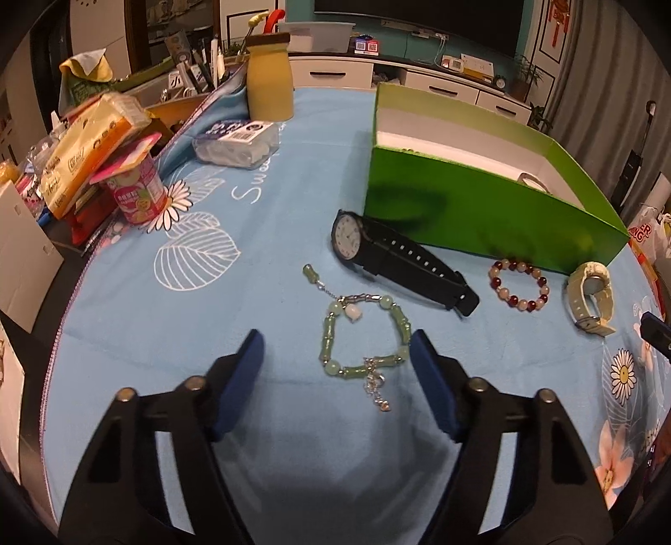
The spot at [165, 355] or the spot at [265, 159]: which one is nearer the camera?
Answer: the spot at [165, 355]
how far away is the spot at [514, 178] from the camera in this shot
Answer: 277 millimeters
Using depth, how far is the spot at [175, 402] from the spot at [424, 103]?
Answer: 359 millimeters
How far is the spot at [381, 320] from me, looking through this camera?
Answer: 151 millimeters
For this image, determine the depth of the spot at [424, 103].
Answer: 264 millimeters
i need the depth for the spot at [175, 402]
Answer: 60 millimeters
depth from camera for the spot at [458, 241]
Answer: 180 millimeters
